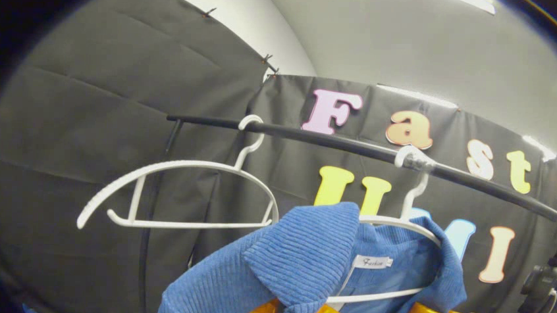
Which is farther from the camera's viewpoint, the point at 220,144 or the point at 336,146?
the point at 220,144

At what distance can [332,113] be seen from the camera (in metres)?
1.065

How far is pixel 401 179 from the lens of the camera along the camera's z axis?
0.808m

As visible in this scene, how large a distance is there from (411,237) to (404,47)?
233.0 centimetres

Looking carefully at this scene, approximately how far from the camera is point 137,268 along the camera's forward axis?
0.655 m

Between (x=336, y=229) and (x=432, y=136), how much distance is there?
0.994 metres

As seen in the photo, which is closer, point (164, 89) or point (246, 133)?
point (164, 89)

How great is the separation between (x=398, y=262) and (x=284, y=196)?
733mm

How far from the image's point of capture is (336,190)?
890 millimetres

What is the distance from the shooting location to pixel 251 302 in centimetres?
11.9

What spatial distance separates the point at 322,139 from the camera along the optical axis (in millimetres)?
261

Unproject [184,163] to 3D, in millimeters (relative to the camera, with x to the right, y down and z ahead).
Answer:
(-107, 6, 221)

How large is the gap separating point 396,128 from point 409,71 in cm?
171.3

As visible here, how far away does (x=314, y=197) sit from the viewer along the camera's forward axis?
920 mm

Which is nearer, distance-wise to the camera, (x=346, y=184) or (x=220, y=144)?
(x=346, y=184)

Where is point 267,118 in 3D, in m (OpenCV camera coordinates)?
(-0.059, -0.235, 1.125)

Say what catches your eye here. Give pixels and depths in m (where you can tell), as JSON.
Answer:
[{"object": "empty white hanger", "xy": [174, 169]}, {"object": "black rail", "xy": [325, 141], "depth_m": 0.259}, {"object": "blue ribbed garment", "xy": [299, 258], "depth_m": 0.120}]

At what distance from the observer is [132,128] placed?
2.285 ft
